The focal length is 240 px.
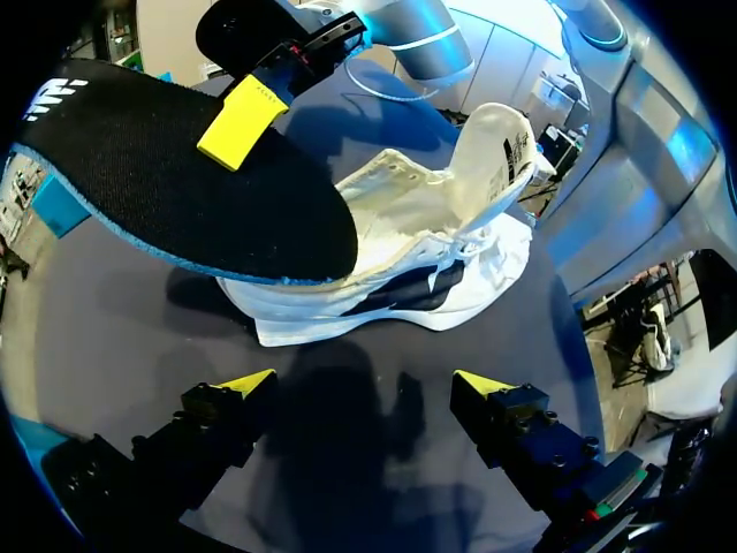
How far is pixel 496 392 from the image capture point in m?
0.07

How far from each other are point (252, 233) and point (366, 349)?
0.15m

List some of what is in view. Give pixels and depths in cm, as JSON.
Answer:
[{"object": "tongue", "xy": [502, 137], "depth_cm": 10.4}, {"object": "shoe", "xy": [426, 247], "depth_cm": 12.5}, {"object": "insole", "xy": [174, 183], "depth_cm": 5.8}]

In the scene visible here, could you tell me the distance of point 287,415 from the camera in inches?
6.62

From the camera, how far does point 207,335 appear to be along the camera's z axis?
18.6 cm

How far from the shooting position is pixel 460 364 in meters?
0.20

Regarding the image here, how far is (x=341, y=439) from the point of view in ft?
0.54

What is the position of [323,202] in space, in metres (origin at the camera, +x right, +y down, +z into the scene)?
(-0.022, -0.041, 0.119)

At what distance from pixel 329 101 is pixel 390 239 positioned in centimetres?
40.7

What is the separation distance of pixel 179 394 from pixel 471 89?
277.6cm

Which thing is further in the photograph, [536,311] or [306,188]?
[536,311]

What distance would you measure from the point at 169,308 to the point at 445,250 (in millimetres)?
257

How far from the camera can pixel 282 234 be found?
0.315ft

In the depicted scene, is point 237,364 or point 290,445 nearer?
point 290,445

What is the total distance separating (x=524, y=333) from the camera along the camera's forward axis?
22.6 cm

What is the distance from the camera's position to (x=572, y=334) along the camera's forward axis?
9.17 inches

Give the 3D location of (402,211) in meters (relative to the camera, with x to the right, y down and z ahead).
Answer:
(0.028, -0.054, 0.181)

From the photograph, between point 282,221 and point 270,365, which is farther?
point 270,365
